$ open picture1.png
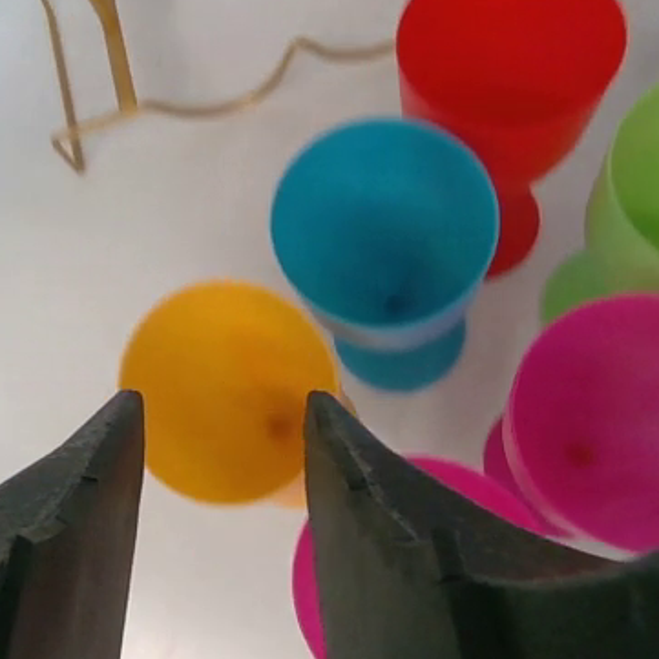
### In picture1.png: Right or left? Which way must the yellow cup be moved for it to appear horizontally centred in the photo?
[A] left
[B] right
B

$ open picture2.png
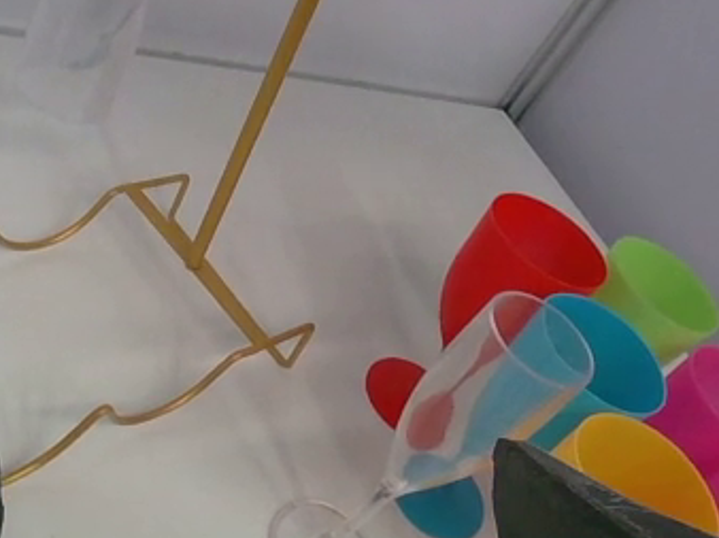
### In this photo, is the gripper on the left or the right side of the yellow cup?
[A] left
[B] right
A

